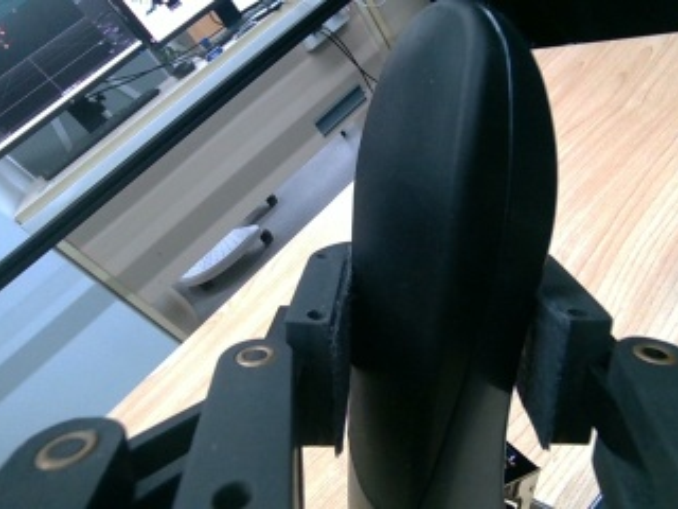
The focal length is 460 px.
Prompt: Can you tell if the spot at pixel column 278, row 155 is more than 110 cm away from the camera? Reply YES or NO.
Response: YES

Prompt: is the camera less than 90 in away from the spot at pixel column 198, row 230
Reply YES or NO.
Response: YES

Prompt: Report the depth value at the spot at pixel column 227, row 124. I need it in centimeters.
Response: 147.1 cm

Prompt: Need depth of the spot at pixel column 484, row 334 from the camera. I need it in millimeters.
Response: 71 mm

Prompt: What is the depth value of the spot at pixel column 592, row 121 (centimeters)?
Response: 39.7 cm

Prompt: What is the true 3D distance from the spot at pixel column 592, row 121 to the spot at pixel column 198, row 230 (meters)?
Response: 1.319 m

